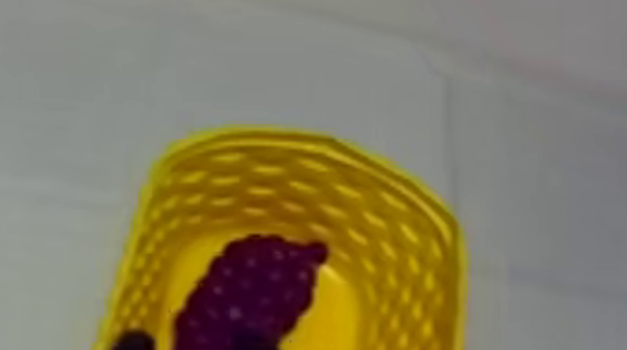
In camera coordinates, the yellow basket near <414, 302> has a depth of 16.1 in.
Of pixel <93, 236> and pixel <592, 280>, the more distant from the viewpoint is pixel <592, 280>.
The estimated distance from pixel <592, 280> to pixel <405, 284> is 7.3 in.
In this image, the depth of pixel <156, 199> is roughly 13.9 in.
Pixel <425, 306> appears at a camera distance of 15.6 in.
